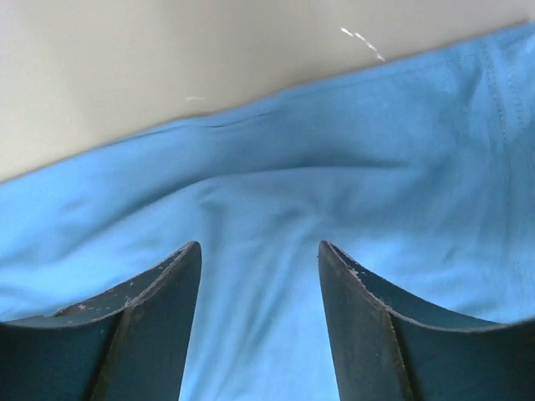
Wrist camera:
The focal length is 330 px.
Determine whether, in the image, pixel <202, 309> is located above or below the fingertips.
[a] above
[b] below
b

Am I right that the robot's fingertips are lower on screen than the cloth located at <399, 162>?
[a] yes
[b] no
a

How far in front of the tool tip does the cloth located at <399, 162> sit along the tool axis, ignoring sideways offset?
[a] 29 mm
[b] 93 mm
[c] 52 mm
a

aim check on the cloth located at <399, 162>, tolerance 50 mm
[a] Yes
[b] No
b

